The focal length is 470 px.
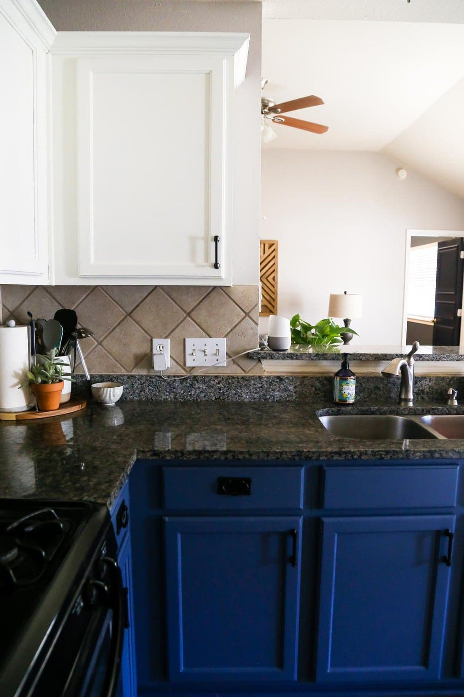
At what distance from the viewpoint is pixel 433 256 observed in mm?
6441

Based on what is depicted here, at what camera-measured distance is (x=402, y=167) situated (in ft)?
17.9

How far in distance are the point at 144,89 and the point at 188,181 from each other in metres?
0.33

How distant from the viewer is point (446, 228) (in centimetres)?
558

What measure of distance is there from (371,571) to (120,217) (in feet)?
4.57

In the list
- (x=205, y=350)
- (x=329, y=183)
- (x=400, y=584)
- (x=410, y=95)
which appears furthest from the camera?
(x=329, y=183)

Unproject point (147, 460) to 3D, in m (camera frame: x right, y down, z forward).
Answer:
(-0.25, 0.32, 1.36)

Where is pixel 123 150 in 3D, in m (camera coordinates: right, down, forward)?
(-0.36, -0.67, 1.57)

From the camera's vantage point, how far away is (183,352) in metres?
1.90

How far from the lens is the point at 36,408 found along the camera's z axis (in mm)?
1688

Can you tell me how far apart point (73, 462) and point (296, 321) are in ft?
12.3

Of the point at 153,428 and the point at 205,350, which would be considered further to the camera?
the point at 205,350

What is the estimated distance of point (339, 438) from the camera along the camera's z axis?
1.44m

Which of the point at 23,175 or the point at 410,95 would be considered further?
the point at 410,95

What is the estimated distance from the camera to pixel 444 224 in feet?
18.3

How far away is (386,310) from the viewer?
5.59 m

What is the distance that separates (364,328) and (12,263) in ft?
15.6

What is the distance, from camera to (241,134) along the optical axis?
1.83 m

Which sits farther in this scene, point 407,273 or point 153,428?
point 407,273

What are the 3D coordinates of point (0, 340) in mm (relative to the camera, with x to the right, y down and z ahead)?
(-798, -27, 1607)

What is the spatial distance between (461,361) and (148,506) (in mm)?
1450

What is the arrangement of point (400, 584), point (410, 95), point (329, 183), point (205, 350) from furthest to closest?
point (329, 183) → point (410, 95) → point (205, 350) → point (400, 584)

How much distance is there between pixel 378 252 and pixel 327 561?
4.71m
